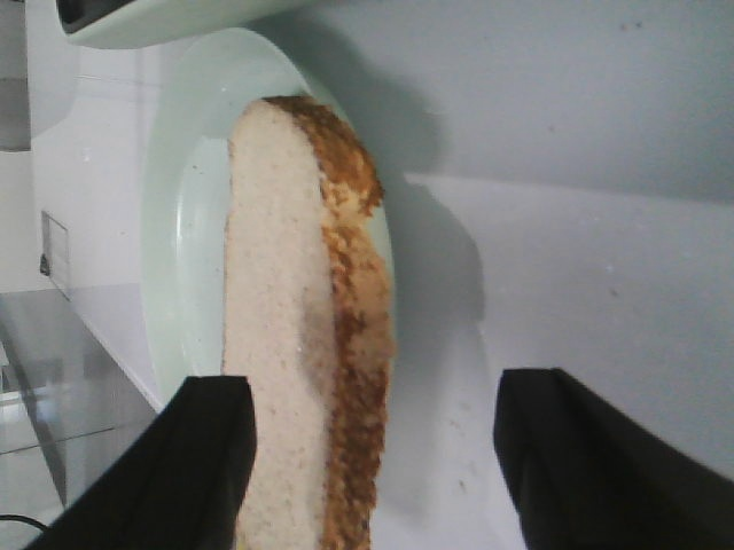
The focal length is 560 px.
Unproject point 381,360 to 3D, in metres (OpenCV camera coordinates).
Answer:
(0.004, 0.023, 0.132)

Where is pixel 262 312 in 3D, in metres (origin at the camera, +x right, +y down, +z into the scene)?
(-0.031, 0.016, 0.174)

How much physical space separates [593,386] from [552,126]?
58 millimetres

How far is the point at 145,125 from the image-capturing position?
335 millimetres

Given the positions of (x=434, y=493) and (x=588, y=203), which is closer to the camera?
(x=588, y=203)

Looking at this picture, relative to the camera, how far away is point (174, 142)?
26.4cm

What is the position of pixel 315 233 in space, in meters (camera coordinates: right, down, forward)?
(-0.012, -0.007, 0.138)

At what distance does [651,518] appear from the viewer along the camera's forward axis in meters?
0.068

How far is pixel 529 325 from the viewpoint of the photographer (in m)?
0.133

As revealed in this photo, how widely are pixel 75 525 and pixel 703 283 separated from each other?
11.2cm

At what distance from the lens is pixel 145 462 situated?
96 millimetres

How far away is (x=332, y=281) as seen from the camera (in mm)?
132

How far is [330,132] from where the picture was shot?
0.134 m

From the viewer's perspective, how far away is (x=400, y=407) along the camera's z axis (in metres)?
0.168

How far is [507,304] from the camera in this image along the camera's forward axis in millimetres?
137

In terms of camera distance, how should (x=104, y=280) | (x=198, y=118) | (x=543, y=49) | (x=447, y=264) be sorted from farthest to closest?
(x=104, y=280)
(x=198, y=118)
(x=447, y=264)
(x=543, y=49)

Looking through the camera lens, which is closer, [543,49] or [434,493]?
[543,49]

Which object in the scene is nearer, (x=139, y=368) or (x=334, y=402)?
(x=334, y=402)

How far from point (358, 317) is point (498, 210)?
0.142 feet

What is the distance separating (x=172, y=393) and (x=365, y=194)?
0.191m

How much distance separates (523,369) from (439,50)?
0.086m

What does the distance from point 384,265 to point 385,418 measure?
0.119 feet

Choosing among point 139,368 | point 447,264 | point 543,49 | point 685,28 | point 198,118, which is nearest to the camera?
point 685,28
